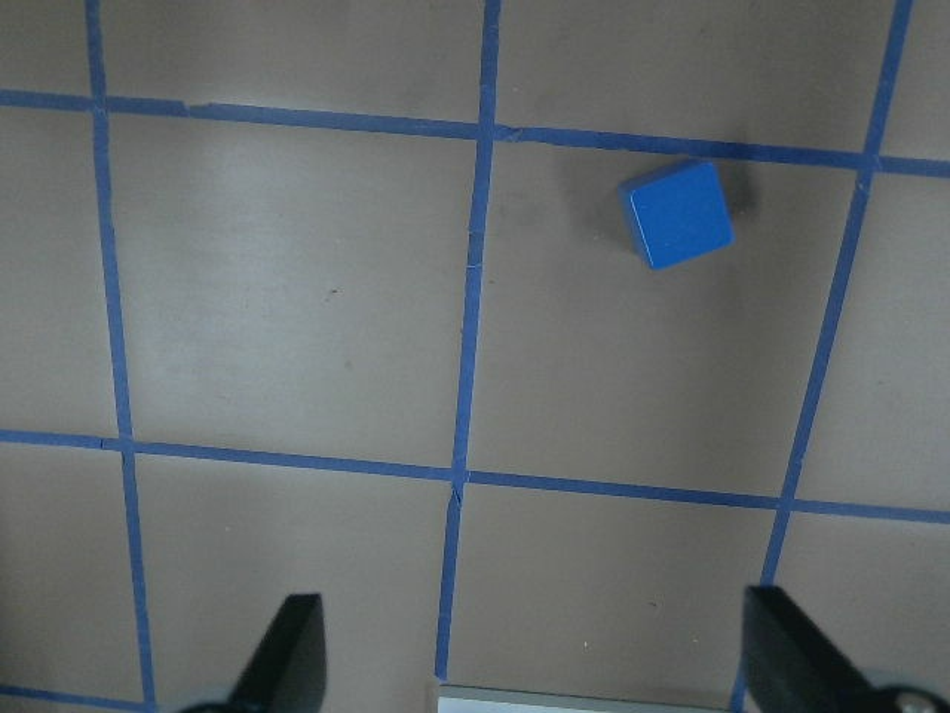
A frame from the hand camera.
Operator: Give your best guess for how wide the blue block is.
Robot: That'd be about 53mm.
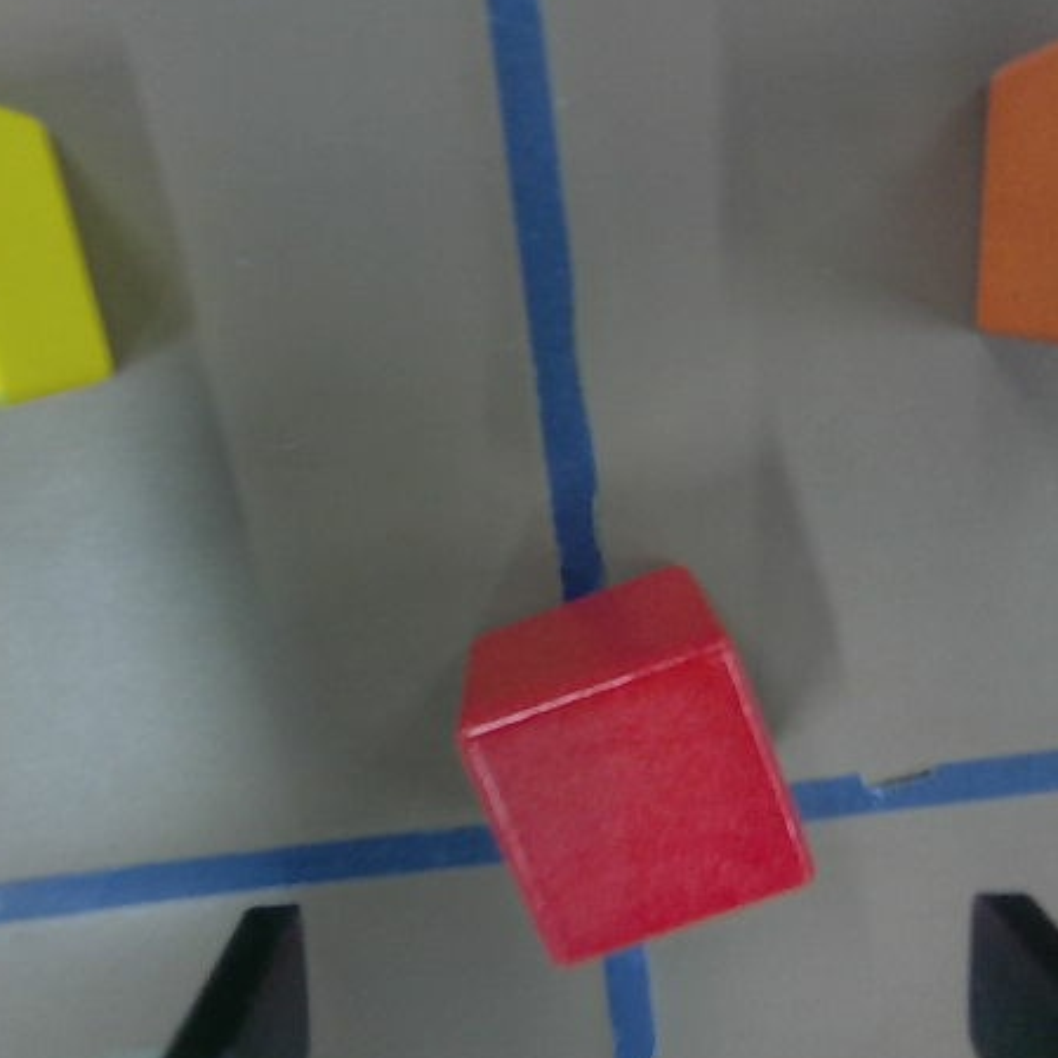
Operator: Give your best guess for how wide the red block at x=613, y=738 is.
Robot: That'd be about 50mm.
